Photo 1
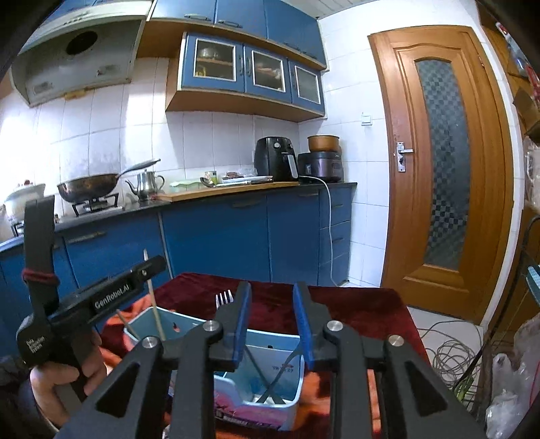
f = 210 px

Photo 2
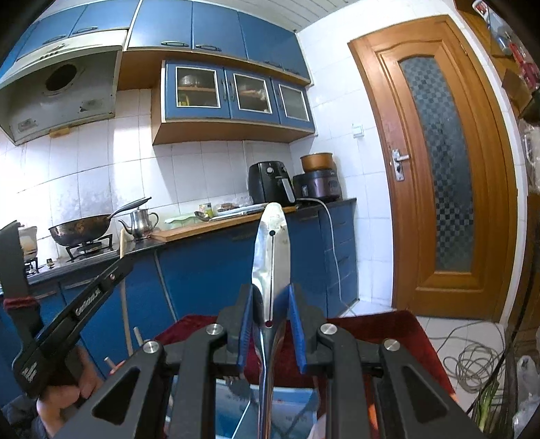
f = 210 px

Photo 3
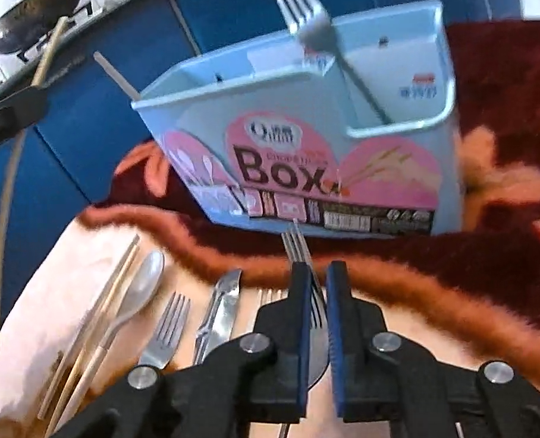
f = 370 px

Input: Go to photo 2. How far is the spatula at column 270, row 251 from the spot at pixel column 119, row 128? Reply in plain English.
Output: Roughly 1311 mm in a straight line.
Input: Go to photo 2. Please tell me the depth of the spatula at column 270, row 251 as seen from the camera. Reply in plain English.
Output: It's roughly 128 mm from the lens.
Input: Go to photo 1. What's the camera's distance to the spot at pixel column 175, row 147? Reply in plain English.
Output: Depth: 1055 mm.
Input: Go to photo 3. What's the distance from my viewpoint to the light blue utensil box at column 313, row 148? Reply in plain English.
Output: Estimated at 170 mm.
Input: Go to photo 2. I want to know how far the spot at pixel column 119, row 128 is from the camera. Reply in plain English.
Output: The camera is 923 mm from the spot at pixel column 119, row 128.
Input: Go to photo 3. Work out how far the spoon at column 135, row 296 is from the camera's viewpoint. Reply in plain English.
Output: Estimated at 237 mm.
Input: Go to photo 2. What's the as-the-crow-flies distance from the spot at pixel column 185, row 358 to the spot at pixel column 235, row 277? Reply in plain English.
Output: It's about 785 mm.
